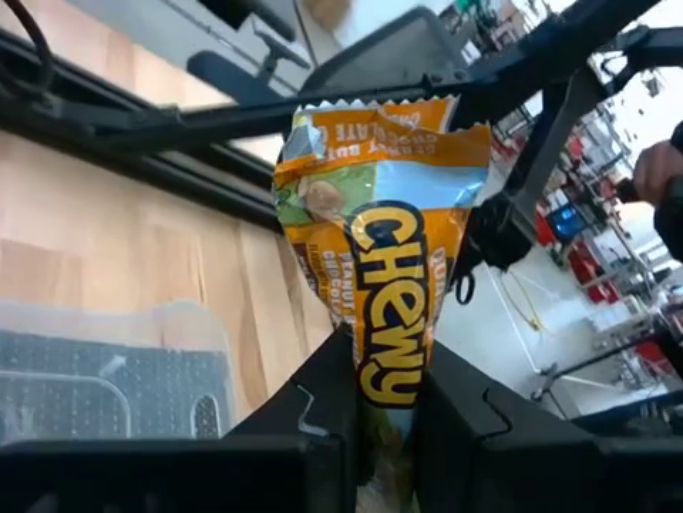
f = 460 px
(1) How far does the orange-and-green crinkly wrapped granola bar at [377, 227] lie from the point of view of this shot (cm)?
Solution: Estimated at 7.5 centimetres.
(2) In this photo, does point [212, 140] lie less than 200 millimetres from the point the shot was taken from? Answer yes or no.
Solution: No.
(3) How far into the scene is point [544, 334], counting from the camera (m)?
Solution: Depth: 3.667 metres.
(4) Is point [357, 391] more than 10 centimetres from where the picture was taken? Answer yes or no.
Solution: No.
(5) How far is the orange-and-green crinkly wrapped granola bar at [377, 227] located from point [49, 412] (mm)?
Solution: Approximately 229 millimetres.
